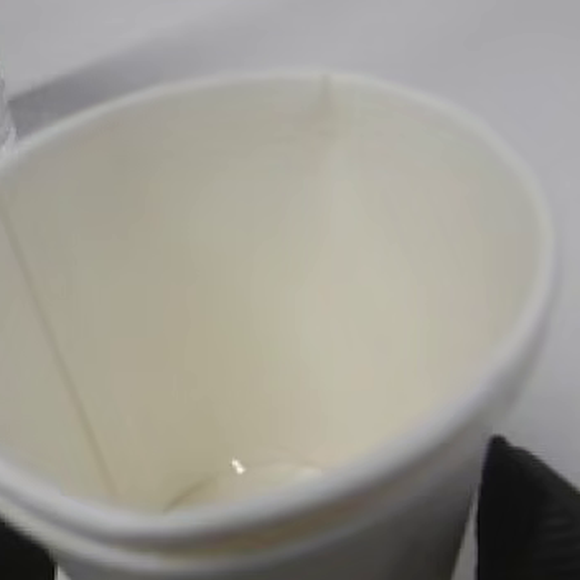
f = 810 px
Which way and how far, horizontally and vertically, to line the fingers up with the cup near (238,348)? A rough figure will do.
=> Left: 0 cm, up: 1 cm
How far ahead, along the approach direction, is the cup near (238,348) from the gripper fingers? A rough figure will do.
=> About 3 cm
